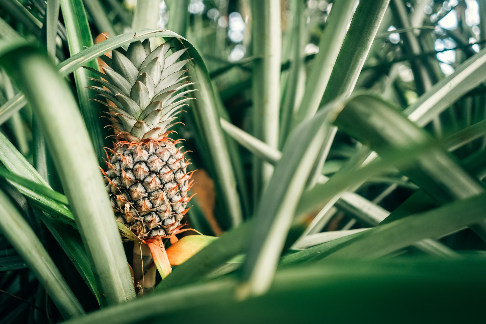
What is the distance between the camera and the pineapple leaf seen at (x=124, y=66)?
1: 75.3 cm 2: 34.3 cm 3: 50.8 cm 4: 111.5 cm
2

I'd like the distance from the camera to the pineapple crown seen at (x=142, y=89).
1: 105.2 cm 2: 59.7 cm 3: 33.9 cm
3

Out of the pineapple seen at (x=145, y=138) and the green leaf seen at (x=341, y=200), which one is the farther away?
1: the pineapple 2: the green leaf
2

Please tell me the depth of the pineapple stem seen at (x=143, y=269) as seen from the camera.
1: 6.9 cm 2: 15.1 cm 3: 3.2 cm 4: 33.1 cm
4

